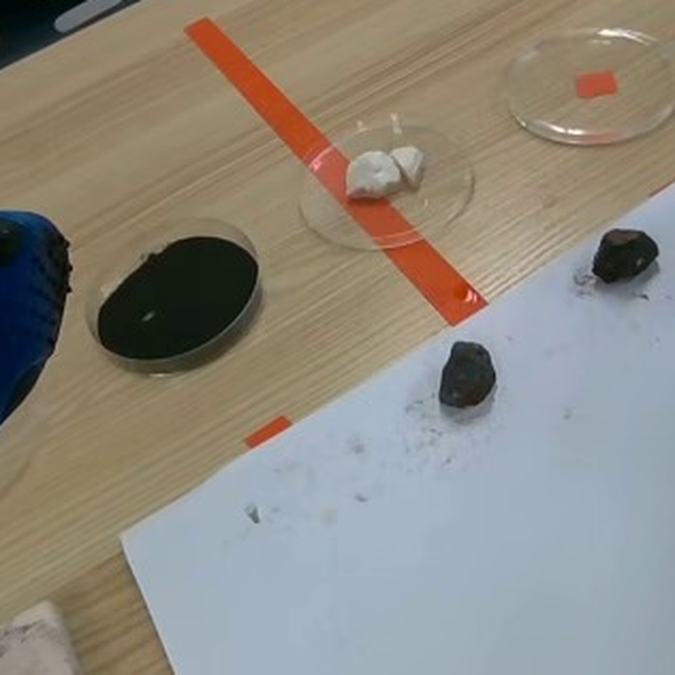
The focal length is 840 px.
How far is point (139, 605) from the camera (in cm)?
31.9
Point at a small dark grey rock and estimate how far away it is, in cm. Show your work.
Pixel: (466, 377)
Edges: (460, 409), (477, 345)
Size in the image = sqrt((477 - 460)^2 + (409 - 345)^2) = 66 px
Physical size: about 2.7 cm
Depth = focal length * physical size / size in the image = 840 * 2.7 / 66 = 34.4 cm
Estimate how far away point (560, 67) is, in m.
0.48
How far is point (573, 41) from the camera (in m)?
0.49
